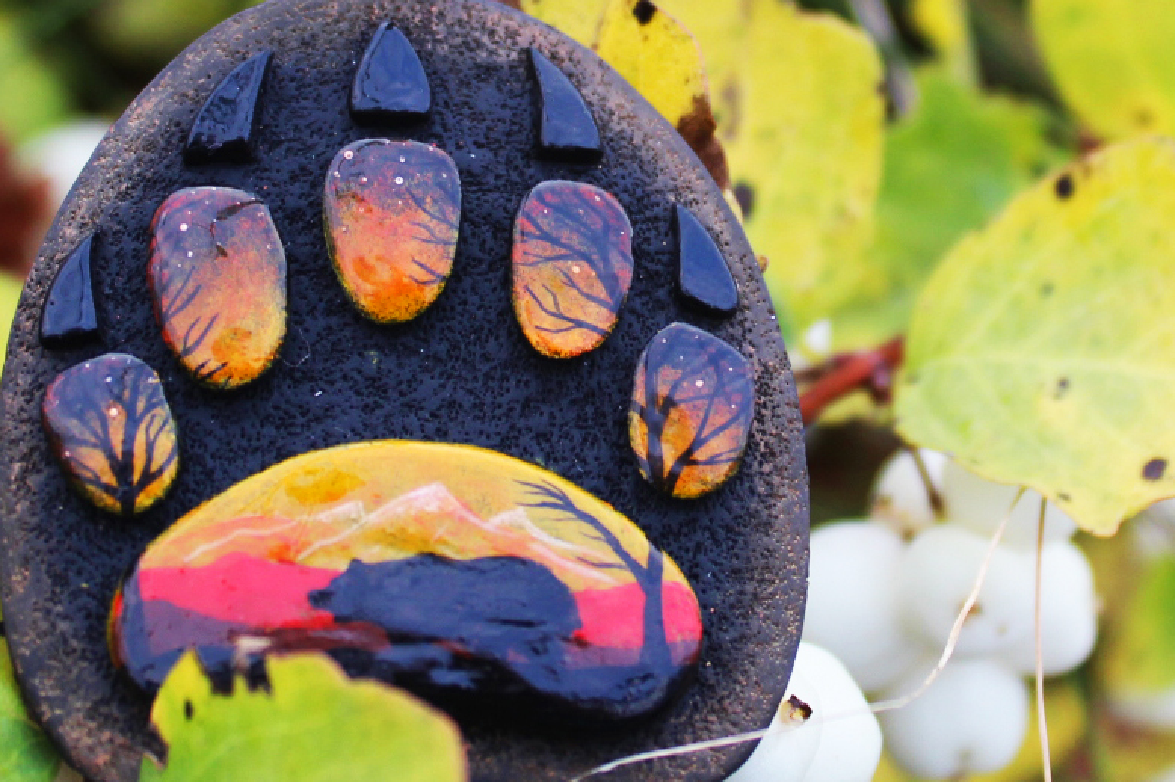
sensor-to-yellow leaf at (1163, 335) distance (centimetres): 15.5
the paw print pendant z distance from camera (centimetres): 14.6
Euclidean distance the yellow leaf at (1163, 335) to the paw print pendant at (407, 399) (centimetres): 4.9
